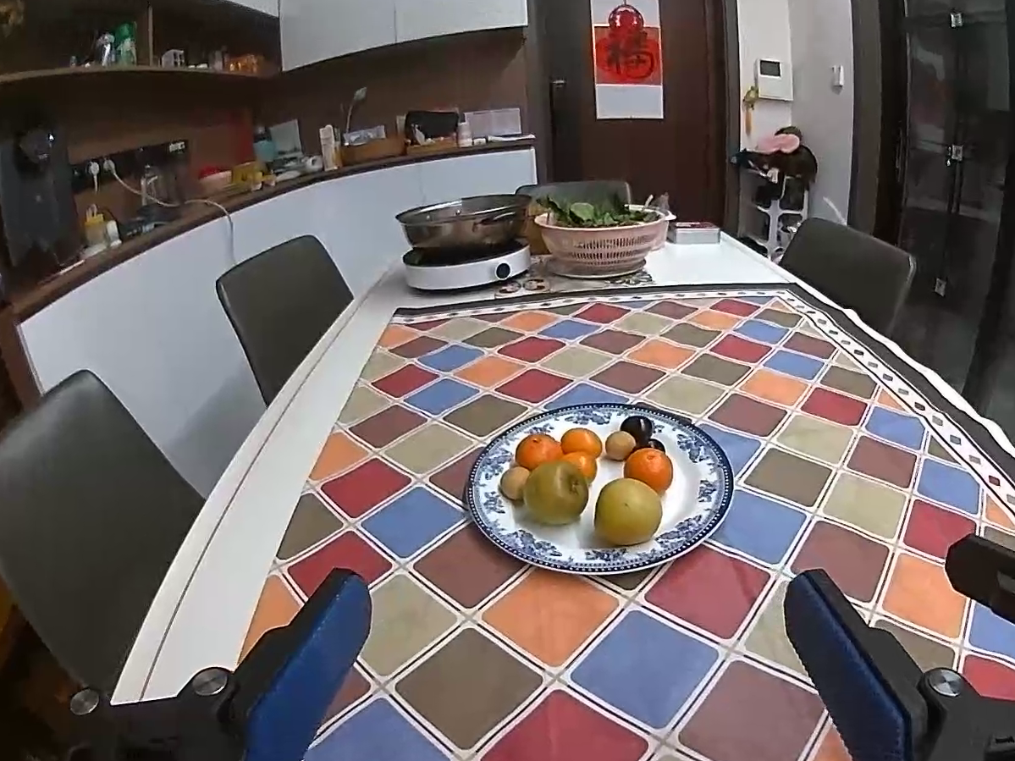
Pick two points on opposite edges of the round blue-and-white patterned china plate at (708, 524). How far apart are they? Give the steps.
True size ≈ 21.8 cm
Edges: (466, 489), (732, 489)
Size in the image = 732 − 466 = 266 px
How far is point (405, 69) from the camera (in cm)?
178.4
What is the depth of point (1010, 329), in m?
1.149
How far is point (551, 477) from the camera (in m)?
0.379
